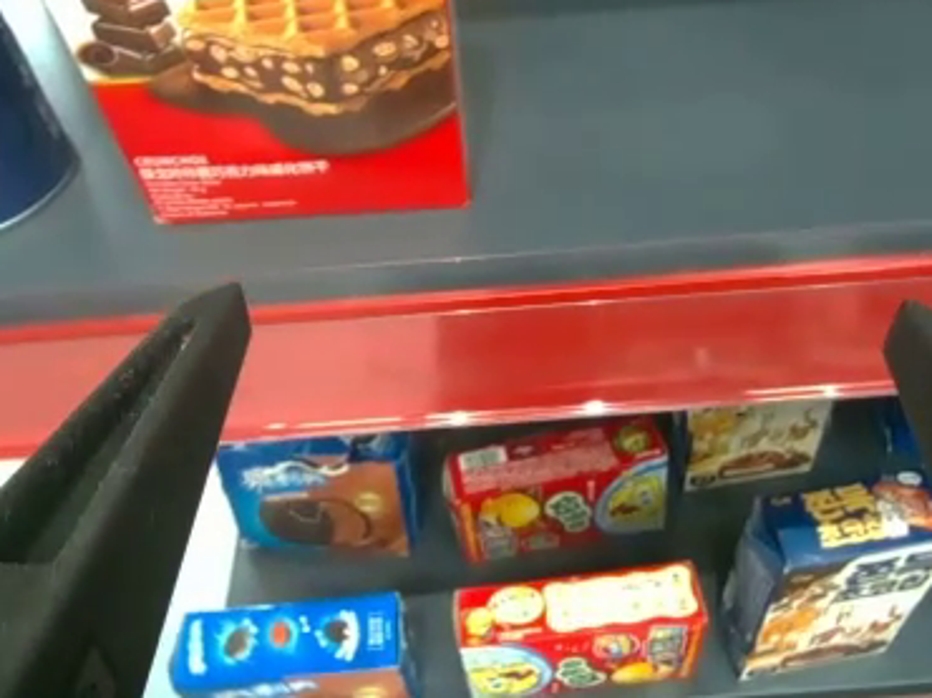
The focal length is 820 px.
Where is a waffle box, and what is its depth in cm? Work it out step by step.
Pixel: (253, 18)
Opposite edges: (78, 67), (451, 46)
Apparent span = √((451 − 78)² + (67 − 46)²) = 374 px
True span ≈ 9.3 cm
Distance from the camera = focal length × true span ÷ apparent span = 820 × 9.3 ÷ 374 = 20.4 cm
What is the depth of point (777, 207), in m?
0.233
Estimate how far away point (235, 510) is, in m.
0.613
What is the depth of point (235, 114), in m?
0.214
